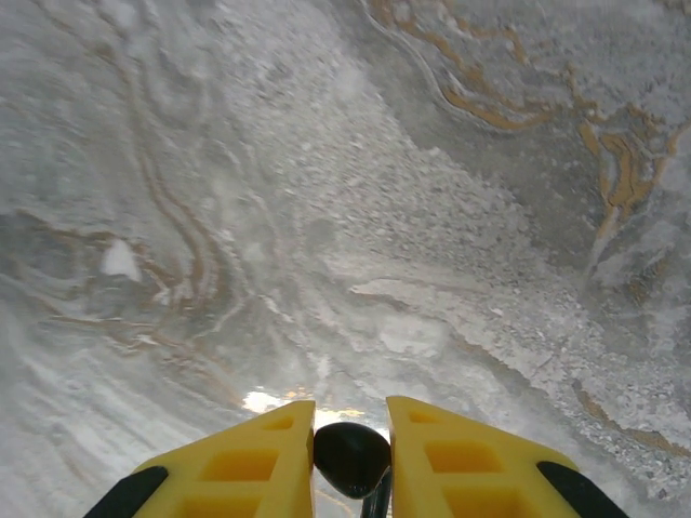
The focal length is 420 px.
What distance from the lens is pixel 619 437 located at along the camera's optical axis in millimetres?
134

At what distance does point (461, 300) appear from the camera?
146 millimetres

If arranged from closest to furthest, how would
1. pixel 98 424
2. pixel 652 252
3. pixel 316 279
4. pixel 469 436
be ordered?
pixel 469 436 → pixel 652 252 → pixel 316 279 → pixel 98 424

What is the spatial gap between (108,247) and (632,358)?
0.690 feet

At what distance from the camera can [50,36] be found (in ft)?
0.63

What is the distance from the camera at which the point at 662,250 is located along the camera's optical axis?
0.413 ft

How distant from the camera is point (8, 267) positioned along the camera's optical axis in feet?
0.70

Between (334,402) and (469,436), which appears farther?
(334,402)

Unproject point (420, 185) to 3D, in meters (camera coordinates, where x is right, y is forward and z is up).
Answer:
(0.026, 0.146, 0.025)

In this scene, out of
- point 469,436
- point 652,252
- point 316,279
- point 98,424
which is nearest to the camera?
point 469,436

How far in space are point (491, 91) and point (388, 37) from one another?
0.132 ft

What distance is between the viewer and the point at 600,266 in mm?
131

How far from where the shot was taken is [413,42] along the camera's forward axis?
0.468ft

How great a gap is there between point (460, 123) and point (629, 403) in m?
0.10

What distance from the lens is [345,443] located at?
88 mm

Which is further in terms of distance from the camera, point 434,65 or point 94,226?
point 94,226

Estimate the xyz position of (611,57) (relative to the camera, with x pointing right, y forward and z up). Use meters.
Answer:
(0.080, 0.125, 0.060)

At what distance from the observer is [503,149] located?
0.14m

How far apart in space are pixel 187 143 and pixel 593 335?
166 millimetres

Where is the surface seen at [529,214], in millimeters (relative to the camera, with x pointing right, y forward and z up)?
(60, 136, 14)

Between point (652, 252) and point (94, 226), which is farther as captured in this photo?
point (94, 226)

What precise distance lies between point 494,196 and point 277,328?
0.10 metres

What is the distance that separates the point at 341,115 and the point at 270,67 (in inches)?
1.35
